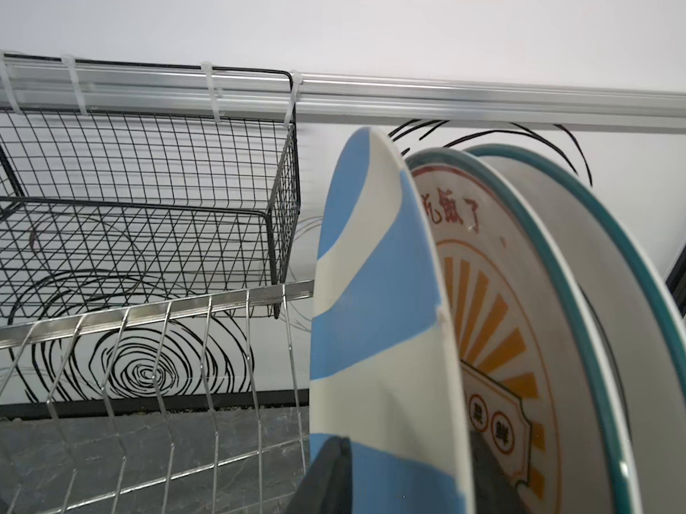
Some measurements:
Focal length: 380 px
What depth does the camera see the orange sunburst plate at (x=494, y=319) at? Report lengths in centimetres. Round it. Answer in a sentence. Answer: The orange sunburst plate at (x=494, y=319) sits about 12 cm away.
What depth does the camera see the spot at (x=327, y=480) at? Report lengths in centimetres. Round it. Answer in a sentence. Answer: The spot at (x=327, y=480) sits about 8 cm away.
What depth does the camera see the teal-rimmed plate at (x=607, y=307) at? Report lengths in centimetres. Round it. Answer in a sentence. Answer: The teal-rimmed plate at (x=607, y=307) sits about 9 cm away.
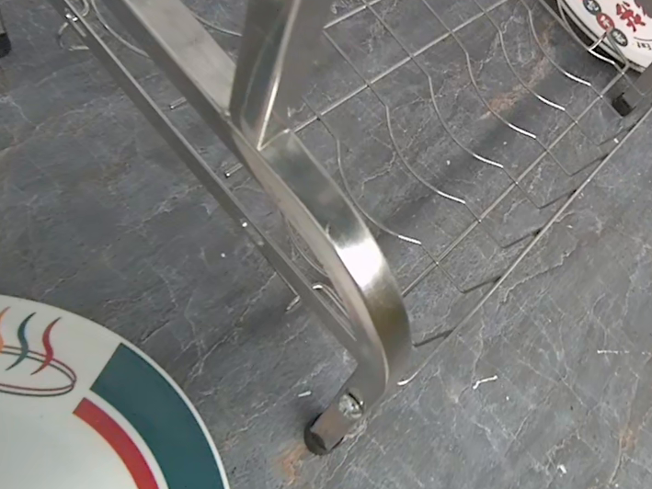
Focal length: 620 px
What depth does the camera see the spot at (x=551, y=465) at? Report lengths in centimetres. Round it. Answer in a sentence. Answer: The spot at (x=551, y=465) sits about 31 cm away.
What depth does the camera see the spot at (x=577, y=447) at? Report lengths in centimetres. Round it. Answer in a sentence. Answer: The spot at (x=577, y=447) sits about 32 cm away.
What depth does the camera see the spot at (x=149, y=459) at? Report lengths in centimetres. Round it. Answer in a sentence. Answer: The spot at (x=149, y=459) sits about 27 cm away.
